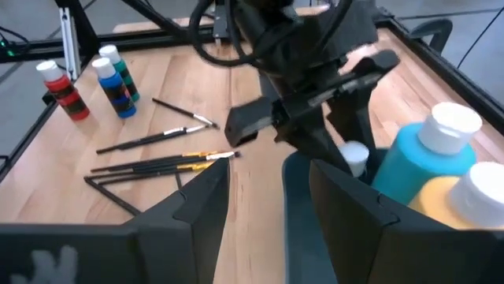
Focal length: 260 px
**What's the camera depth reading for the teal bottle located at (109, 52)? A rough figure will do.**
40 cm

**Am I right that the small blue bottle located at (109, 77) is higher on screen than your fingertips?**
yes

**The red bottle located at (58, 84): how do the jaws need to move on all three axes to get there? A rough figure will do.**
31 cm left; 0 cm up; 31 cm forward

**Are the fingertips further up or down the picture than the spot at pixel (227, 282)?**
up

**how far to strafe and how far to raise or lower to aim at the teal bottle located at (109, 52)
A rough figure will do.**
24 cm left; 5 cm up

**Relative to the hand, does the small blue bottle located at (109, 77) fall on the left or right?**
left

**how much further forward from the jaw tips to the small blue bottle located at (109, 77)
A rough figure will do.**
31 cm

